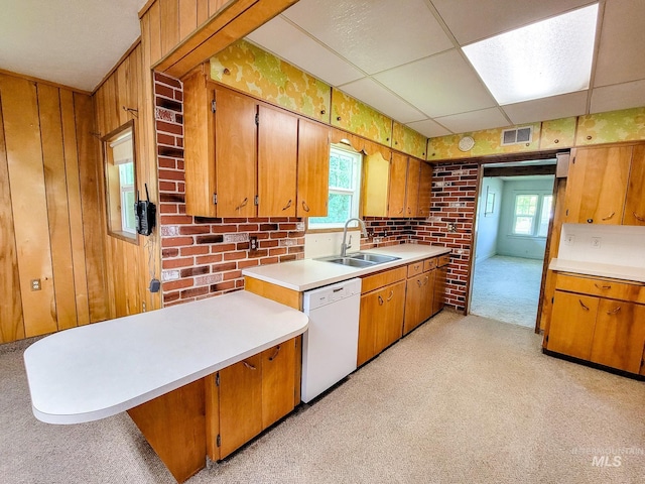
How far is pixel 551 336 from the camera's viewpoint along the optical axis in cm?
277

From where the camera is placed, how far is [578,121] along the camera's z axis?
2814 millimetres

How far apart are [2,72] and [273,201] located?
263cm

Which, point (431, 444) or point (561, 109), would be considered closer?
point (431, 444)

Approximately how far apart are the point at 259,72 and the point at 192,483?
2417 millimetres

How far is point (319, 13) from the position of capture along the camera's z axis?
1.49 m

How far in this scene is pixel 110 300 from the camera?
2.88m

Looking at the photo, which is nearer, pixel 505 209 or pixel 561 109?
pixel 561 109

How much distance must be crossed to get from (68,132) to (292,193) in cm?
246

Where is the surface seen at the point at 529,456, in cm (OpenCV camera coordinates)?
(123, 127, 164)

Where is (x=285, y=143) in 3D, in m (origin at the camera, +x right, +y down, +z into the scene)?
(-0.27, -0.72, 2.01)

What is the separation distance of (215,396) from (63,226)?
2645mm

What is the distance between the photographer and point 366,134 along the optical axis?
281 centimetres

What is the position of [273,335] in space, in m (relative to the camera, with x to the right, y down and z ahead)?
(-0.25, 0.48, 1.42)

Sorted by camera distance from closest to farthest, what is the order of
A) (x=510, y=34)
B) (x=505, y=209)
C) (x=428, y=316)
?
(x=510, y=34), (x=428, y=316), (x=505, y=209)

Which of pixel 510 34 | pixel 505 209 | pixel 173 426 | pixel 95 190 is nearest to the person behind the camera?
pixel 173 426

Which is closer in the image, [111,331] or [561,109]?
[111,331]

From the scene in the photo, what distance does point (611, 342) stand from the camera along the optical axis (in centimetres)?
251

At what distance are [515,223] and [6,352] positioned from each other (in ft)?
36.1

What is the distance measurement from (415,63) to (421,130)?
5.51 ft

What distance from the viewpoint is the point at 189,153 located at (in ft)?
5.64

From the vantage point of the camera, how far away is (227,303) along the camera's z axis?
6.01ft

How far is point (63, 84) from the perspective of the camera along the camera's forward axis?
260 centimetres
